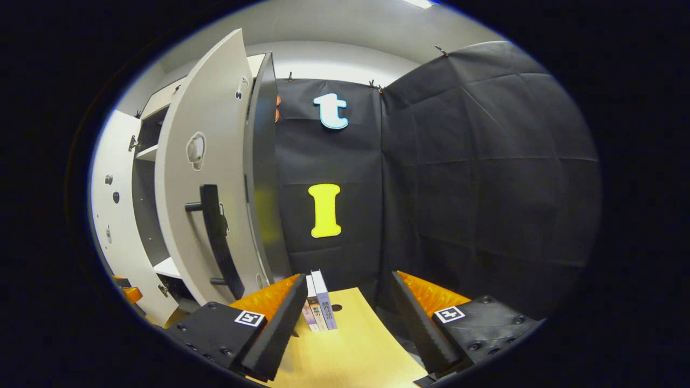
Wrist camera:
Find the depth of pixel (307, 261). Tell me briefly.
The distance between the lens and pixel (307, 261) is 799 mm.
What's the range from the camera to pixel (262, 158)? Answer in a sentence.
The distance between the camera and pixel (262, 158) comes out to 422 mm.
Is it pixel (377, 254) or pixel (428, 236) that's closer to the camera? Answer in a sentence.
In the depth comparison of pixel (377, 254) and pixel (428, 236), the closer one is pixel (428, 236).
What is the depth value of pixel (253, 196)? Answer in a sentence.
The estimated depth of pixel (253, 196) from the camera is 332 mm.
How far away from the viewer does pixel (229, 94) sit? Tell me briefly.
The image puts pixel (229, 94) at a depth of 206 mm.
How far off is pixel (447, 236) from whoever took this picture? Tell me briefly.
The depth at pixel (447, 236) is 604 mm.
